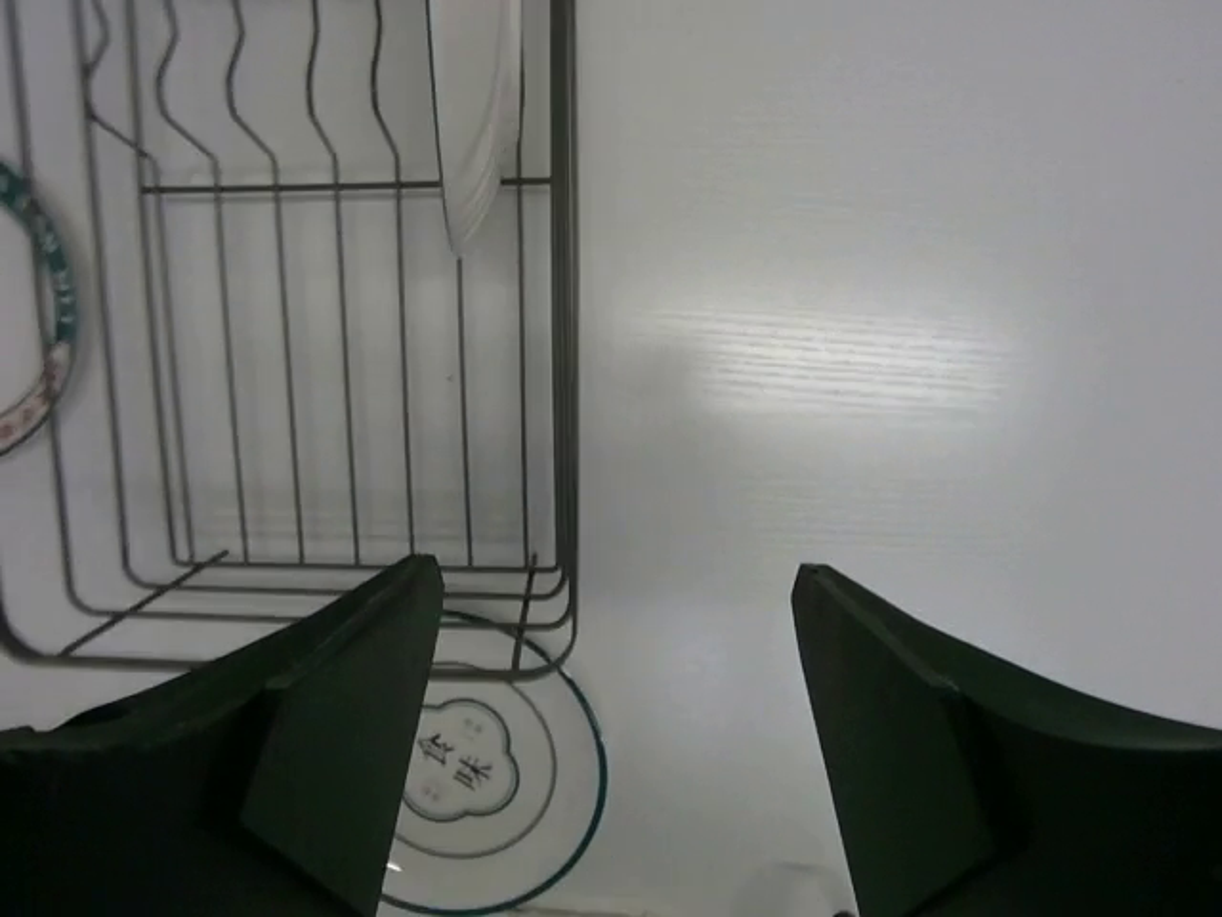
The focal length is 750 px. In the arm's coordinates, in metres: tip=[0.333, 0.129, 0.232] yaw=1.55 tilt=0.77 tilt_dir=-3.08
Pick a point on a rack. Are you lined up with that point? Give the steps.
Rack: pixel (312, 400)
Spot straight below the gripper: (654, 466)
Error right in the picture ≈ -0.181 m
Error up in the picture ≈ 0.035 m
Picture right, in the arm's axes = (cos(yaw), sin(yaw)) = (cos(1.55), sin(1.55)) = (0.021, 1.000)
Picture up, in the arm's axes = (-sin(yaw), cos(yaw)) = (-1.000, 0.021)
Move = error right × picture right + error up × picture up = -0.181 × (0.021, 1.000) + 0.035 × (-1.000, 0.021) = (-0.039, -0.180) m
Target = tip + move = (0.333, 0.129) + (-0.039, -0.180) = (0.294, -0.051) m
Distance to move = √((-0.039)² + (-0.180)²) = 0.184 m
Lined up (within 0.02 m)? 0.184 ≥ 0.02, so no
